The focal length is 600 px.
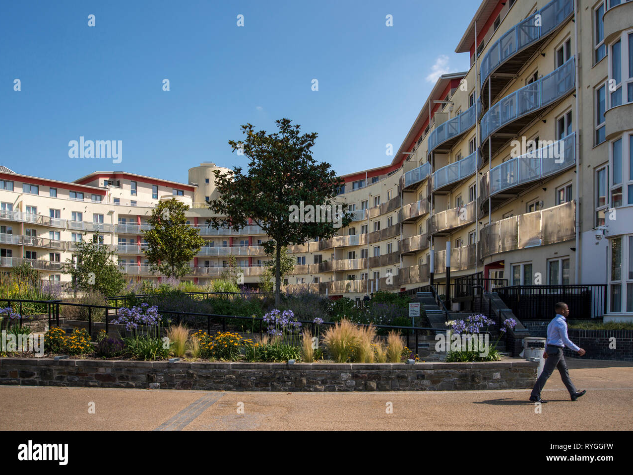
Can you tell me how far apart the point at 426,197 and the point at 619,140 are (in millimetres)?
23332

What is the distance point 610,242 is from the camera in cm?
1753

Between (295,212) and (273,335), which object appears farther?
(295,212)

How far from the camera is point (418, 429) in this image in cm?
781

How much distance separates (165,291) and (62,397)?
13021mm

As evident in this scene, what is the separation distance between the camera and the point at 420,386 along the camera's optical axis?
35.9 ft

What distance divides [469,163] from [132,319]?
2310 centimetres

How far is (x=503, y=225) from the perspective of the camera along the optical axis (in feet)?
78.1

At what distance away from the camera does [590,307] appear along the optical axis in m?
18.1

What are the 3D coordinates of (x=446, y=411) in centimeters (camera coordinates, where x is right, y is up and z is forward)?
(195, -262, 898)

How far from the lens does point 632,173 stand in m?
16.8

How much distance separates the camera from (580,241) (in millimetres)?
19436

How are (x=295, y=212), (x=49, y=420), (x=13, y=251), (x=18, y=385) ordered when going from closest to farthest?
(x=49, y=420) < (x=18, y=385) < (x=295, y=212) < (x=13, y=251)

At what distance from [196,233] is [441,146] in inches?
707

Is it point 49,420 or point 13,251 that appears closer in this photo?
point 49,420

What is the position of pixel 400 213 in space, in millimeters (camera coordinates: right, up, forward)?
(6861, 1984, 48668)

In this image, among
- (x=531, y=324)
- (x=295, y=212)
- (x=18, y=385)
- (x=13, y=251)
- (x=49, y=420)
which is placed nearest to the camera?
(x=49, y=420)

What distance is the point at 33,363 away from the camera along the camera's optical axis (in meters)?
11.4

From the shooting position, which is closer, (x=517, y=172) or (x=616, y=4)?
(x=616, y=4)

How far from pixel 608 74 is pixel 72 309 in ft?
58.1

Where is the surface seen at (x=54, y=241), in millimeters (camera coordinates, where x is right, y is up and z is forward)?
(-27472, -414, 62455)

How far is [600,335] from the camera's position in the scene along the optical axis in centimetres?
1557

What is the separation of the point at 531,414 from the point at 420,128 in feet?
138
